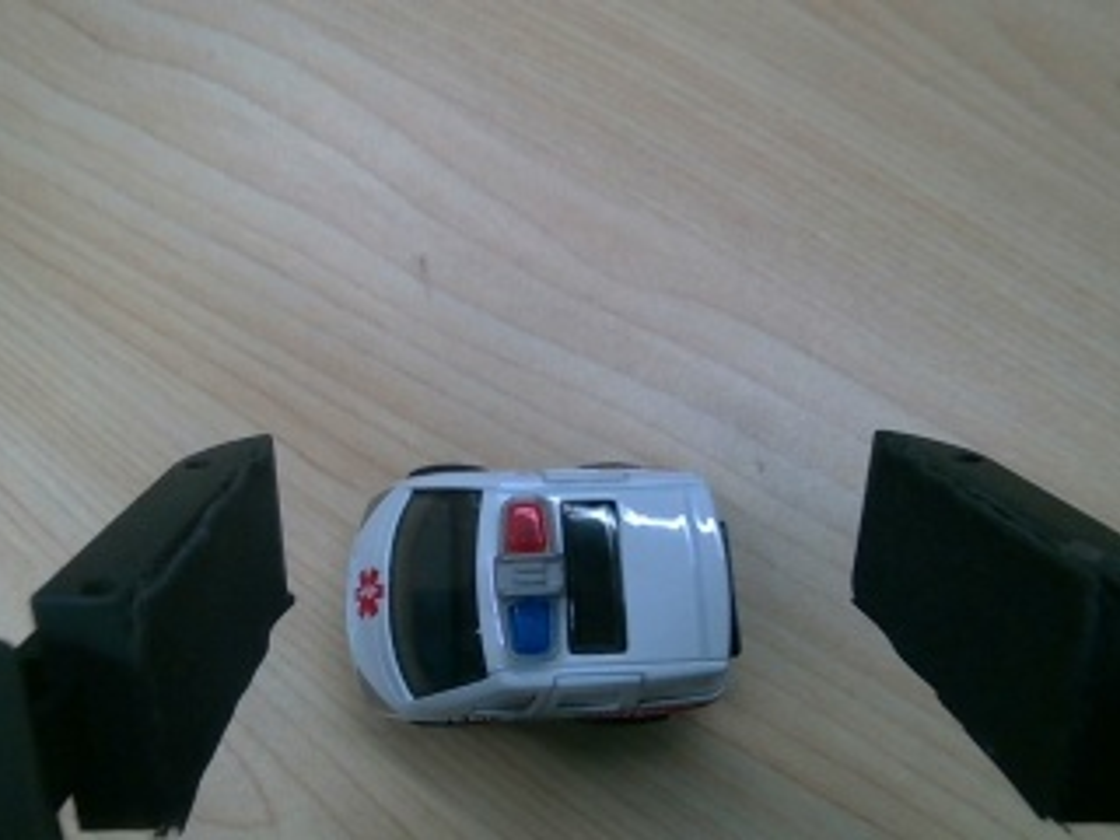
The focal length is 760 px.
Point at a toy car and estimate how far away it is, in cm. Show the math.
Location: (544, 600)
Endpoints: (348, 595), (733, 595)
Size in pixels = 733 - 348 = 385 px
True size ~ 5.9 cm
Depth = focal length * true size / size in pixels = 760 * 5.9 / 385 = 11.6 cm
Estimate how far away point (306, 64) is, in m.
0.18
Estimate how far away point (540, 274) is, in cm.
16.3
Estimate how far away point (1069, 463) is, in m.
0.15
